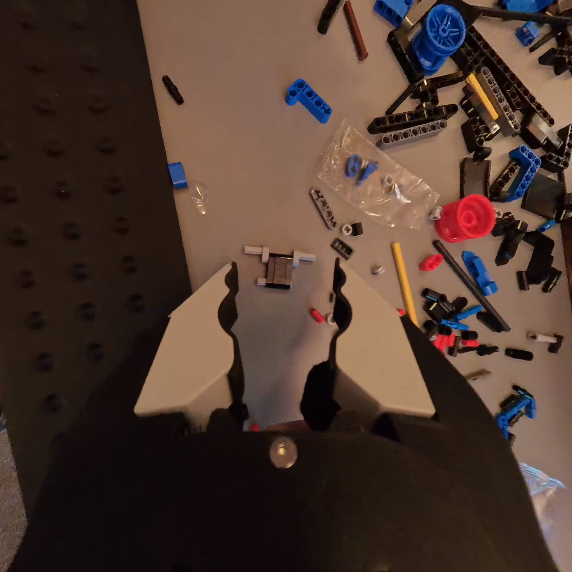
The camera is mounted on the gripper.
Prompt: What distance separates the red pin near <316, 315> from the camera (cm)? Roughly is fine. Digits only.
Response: 16

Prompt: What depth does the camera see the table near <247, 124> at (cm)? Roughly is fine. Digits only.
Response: 16

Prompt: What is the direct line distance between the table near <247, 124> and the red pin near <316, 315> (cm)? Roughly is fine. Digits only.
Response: 14

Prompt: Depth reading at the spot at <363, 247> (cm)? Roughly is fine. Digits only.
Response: 18

